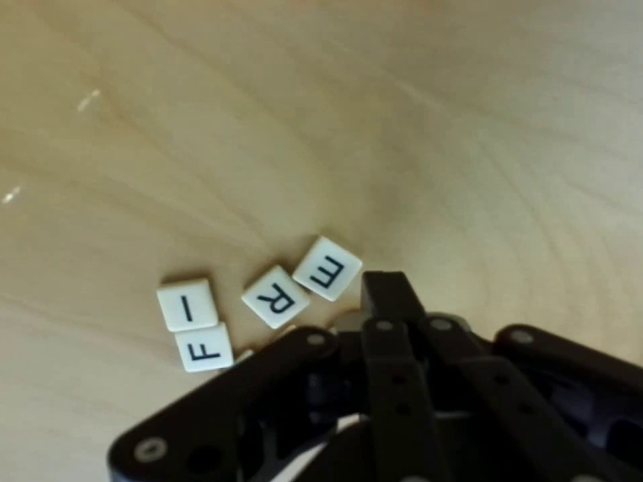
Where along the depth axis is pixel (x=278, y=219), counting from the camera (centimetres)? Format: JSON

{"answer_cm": 16.9}

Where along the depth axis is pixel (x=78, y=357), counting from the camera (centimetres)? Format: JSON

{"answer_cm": 18.4}

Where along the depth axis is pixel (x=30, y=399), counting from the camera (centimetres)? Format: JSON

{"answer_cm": 19.0}

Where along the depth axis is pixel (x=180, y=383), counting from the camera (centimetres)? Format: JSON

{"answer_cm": 19.2}

